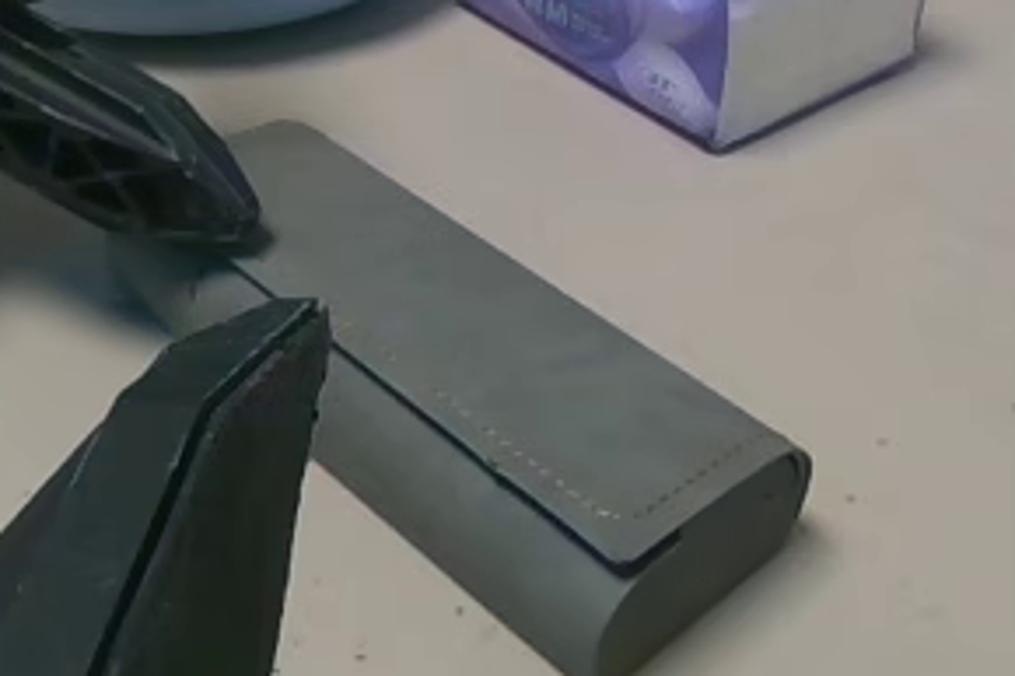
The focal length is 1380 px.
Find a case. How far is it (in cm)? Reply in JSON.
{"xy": [512, 415], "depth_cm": 24.7}
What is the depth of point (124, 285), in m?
0.304
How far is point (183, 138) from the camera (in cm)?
27.5
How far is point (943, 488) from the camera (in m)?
0.276
